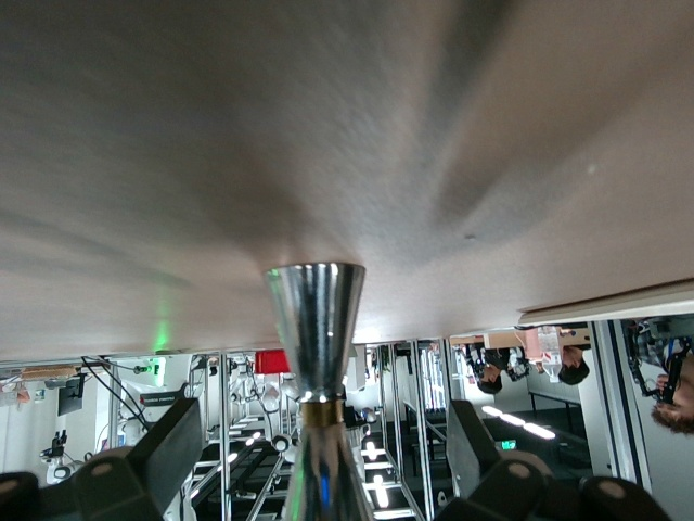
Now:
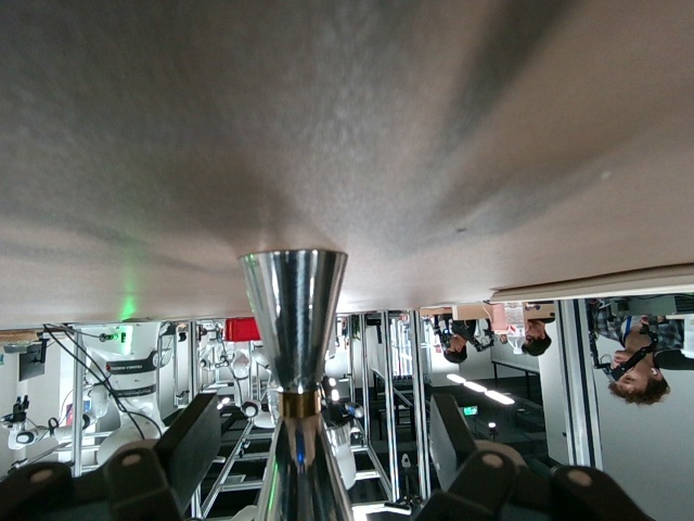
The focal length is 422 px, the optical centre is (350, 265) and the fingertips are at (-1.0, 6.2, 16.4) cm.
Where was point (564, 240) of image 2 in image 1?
[577, 247]
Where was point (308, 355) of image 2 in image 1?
[329, 365]
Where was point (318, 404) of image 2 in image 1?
[340, 414]
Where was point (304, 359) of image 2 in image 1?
[325, 368]
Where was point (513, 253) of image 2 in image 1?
[529, 264]
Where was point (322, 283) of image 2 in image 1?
[341, 295]
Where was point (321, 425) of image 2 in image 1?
[343, 435]
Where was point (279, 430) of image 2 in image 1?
[303, 443]
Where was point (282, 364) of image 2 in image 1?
[304, 373]
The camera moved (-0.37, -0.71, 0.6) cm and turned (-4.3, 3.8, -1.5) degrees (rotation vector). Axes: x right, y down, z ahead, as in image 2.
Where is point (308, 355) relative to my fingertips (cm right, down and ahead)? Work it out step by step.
Match in image 1: (329, 365)
Lens distortion: small
Without the rotation = (329, 365) rotated by (4.3, -3.8, 1.5) degrees = (299, 332)
Shift in y = 332 − 355 = -23 px
Pixels from centre = 332 − 265 = 67 px
Depth = (focal length × move down − pixels from centre × move ahead) ÷ shift = (422 × (-0.71) − 67 × 0.6) ÷ (-23) = (-299.62 − 40.2) ÷ (-23) = -339.82 ÷ (-23) = 14.8 cm
Right of the camera = (x − centre x) × depth ÷ focal length = (308 − 350) × 14.8 ÷ 422 = -1.5 cm
Down from the camera = (y − centre y) × depth ÷ focal length = (355 − 265) × 14.8 ÷ 422 = 3.2 cm
Offset = (right, down, depth) − fingertips = (-1.5, 3.2, 14.8) − (-1.0, 6.2, 16.4) = (-0.5, -3.0, -1.6) cm
Would closing now pinch that exact spot? no
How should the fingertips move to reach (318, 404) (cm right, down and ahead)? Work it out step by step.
Match in image 1: (340, 414)
Lens distortion: small
Without the rotation = (340, 414) rotated by (4.3, -3.8, 1.5) degrees = (309, 379)
Shift in y = 379 − 404 = -25 px
Pixels from centre = 379 − 265 = 114 px
Depth = (focal length × move down − pixels from centre × move ahead) ÷ shift = (422 × (-0.71) − 114 × 0.6) ÷ (-25) = (-299.62 − 68.4) ÷ (-25) = -368.02 ÷ (-25) = 14.7 cm
Right of the camera = (x − centre x) × depth ÷ focal length = (318 − 350) × 14.7 ÷ 422 = -1.1 cm
Down from the camera = (y − centre y) × depth ÷ focal length = (404 − 265) × 14.7 ÷ 422 = 4.8 cm
Offset = (right, down, depth) − fingertips = (-1.1, 4.8, 14.7) − (-1.0, 6.2, 16.4) = (-0.1, -1.4, -1.7) cm
Would closing now pinch that exact spot? maybe
